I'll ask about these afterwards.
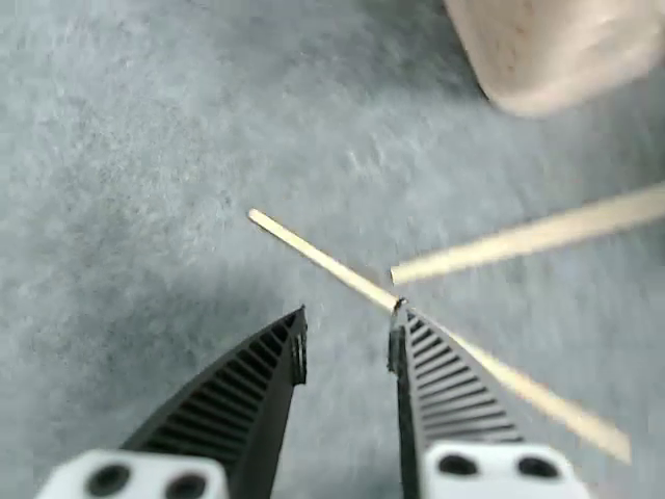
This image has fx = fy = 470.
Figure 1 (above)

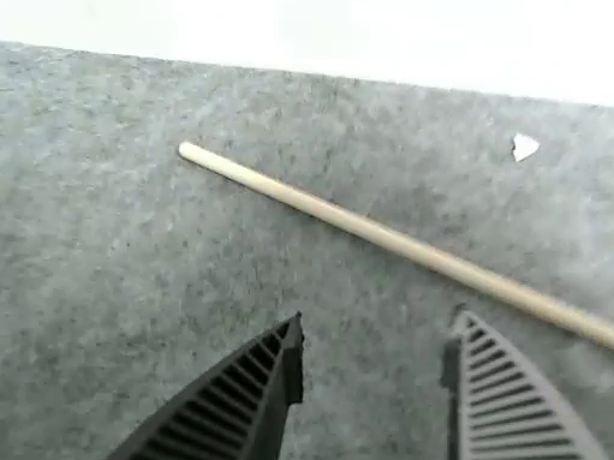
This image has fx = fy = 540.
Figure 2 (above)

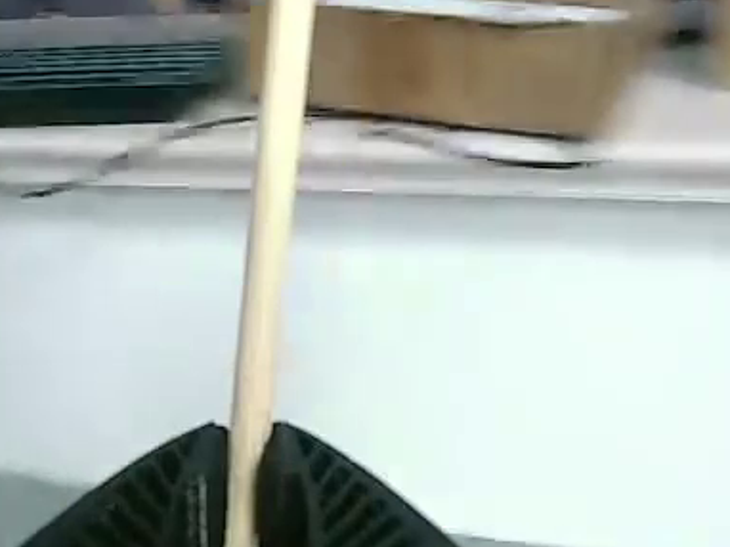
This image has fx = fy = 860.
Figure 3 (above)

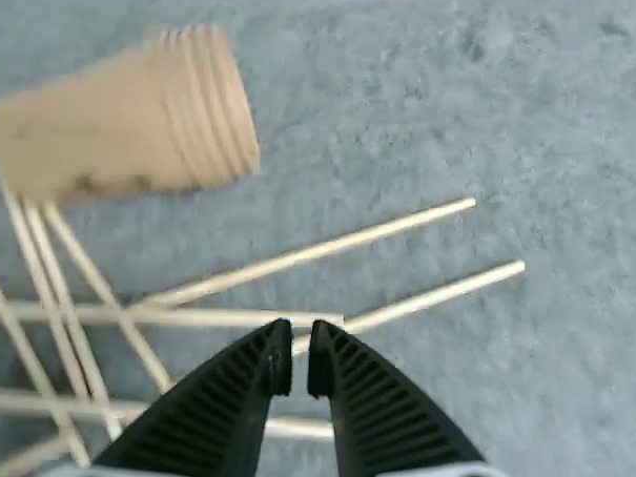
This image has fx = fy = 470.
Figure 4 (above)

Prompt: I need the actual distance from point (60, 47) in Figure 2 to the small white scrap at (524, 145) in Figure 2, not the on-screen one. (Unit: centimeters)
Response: 18.9 cm

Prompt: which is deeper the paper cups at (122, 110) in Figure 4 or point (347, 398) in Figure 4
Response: the paper cups at (122, 110) in Figure 4

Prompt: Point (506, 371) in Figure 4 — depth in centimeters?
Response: 24.1 cm

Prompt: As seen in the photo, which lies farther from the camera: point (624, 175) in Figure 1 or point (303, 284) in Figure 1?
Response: point (303, 284) in Figure 1

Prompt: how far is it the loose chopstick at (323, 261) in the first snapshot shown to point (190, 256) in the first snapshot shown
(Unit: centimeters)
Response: 7.1 cm

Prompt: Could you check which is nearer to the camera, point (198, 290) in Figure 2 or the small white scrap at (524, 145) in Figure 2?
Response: point (198, 290) in Figure 2

